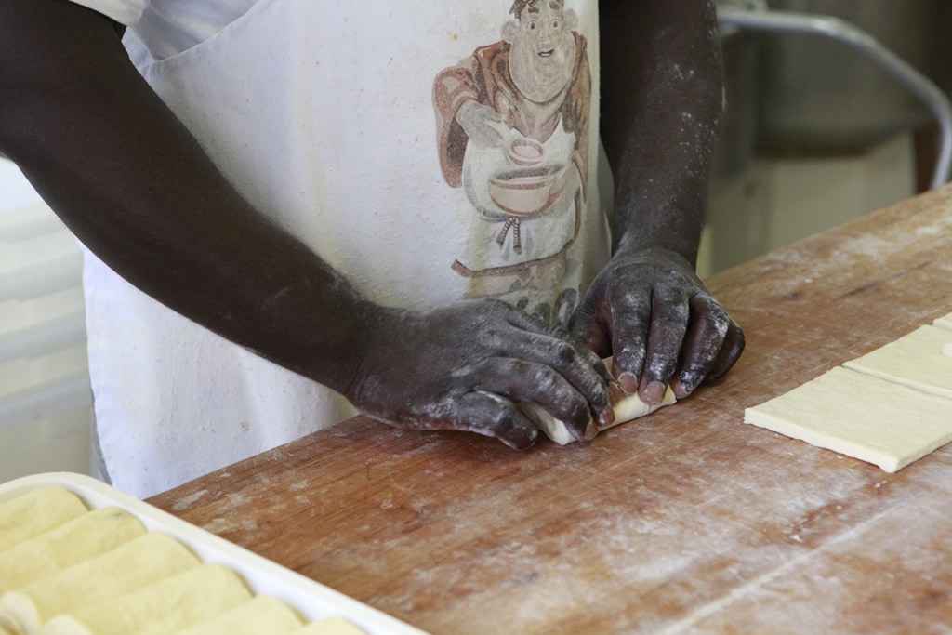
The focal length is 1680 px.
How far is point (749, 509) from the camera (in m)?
1.040
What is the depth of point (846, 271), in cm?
141.0
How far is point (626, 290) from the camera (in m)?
1.216
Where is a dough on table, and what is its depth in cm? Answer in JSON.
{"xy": [621, 414], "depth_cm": 114.9}
